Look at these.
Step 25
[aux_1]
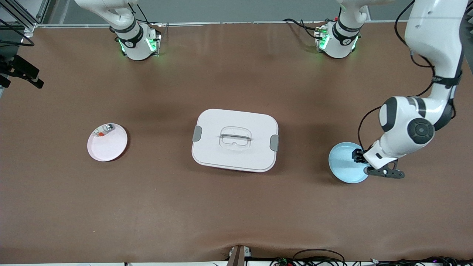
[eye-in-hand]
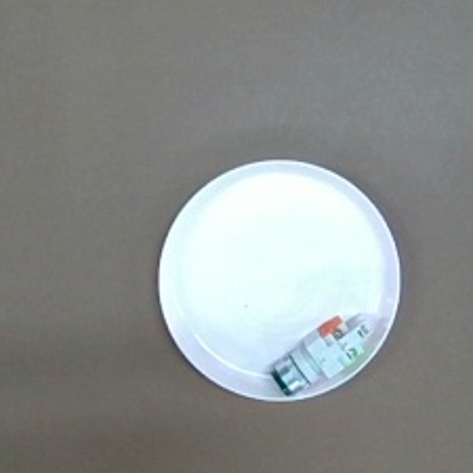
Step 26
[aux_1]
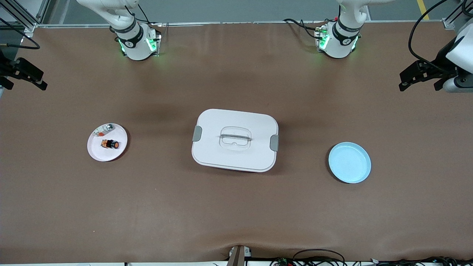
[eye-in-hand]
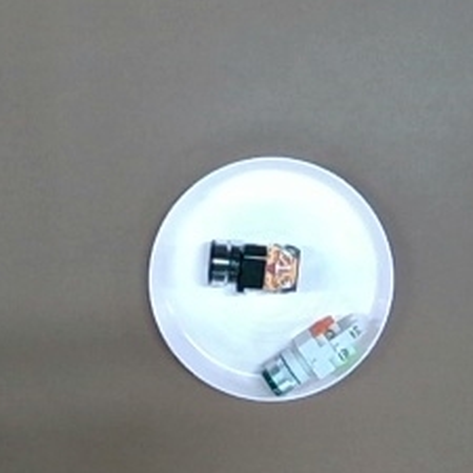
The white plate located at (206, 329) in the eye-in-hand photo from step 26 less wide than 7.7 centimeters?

no

